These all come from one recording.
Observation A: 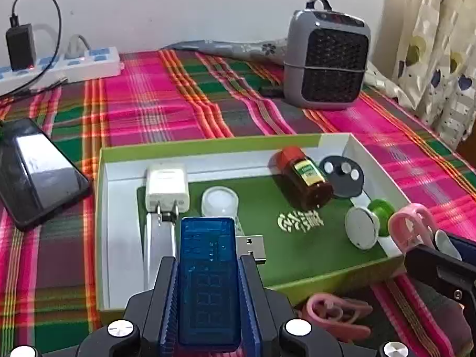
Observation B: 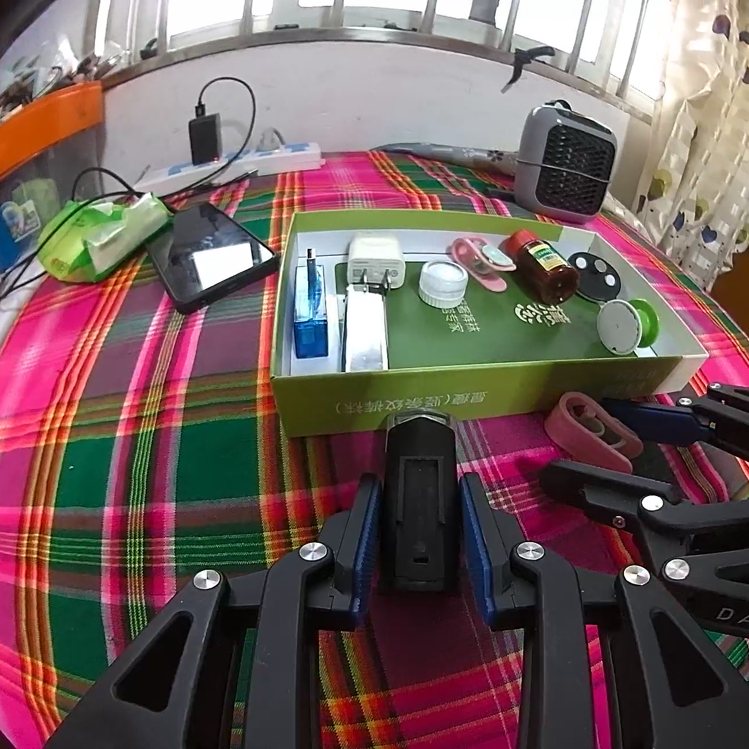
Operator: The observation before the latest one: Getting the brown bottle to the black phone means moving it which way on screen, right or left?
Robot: Left.
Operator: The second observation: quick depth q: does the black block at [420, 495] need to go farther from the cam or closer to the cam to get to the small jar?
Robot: Farther.
